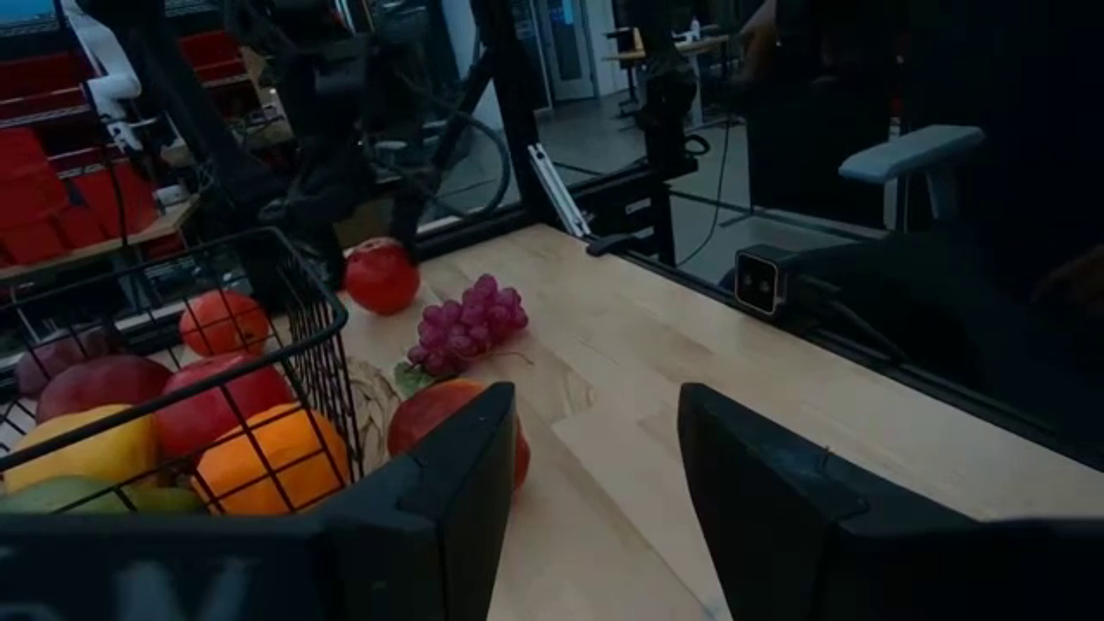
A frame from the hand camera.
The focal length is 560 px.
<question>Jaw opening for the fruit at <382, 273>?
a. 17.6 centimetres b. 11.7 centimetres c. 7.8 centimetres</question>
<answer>c</answer>
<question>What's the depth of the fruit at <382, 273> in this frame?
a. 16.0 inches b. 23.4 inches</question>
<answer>b</answer>
